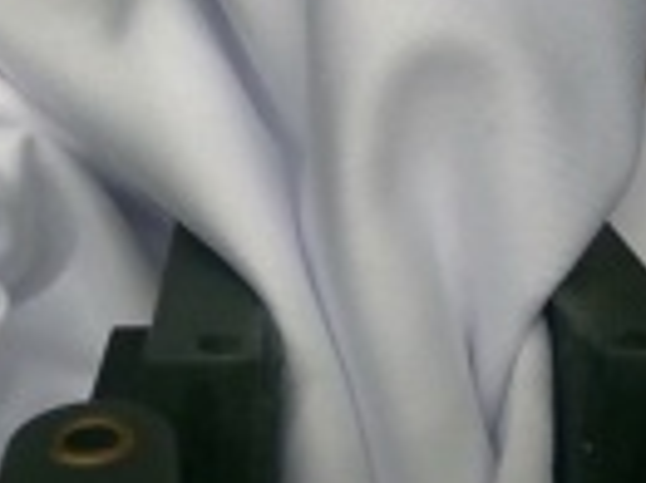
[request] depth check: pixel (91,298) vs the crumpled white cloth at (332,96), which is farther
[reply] Pixel (91,298).
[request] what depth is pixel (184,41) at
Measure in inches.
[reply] 3.8 inches.
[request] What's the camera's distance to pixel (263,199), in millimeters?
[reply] 92 millimeters.
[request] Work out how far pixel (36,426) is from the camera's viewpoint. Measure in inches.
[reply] 2.8 inches.
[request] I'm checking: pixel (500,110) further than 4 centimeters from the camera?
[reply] Yes.
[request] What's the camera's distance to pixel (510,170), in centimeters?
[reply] 9.0 centimeters.
